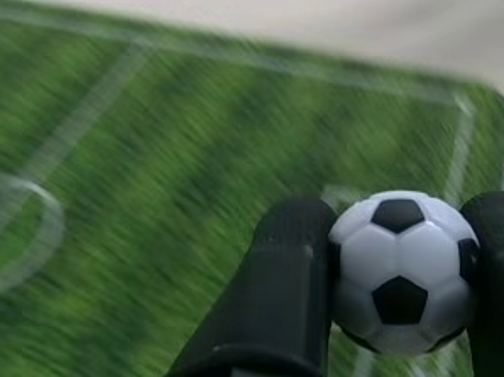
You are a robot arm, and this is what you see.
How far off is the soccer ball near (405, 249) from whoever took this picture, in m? 0.086 m
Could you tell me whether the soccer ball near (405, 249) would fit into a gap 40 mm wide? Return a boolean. true
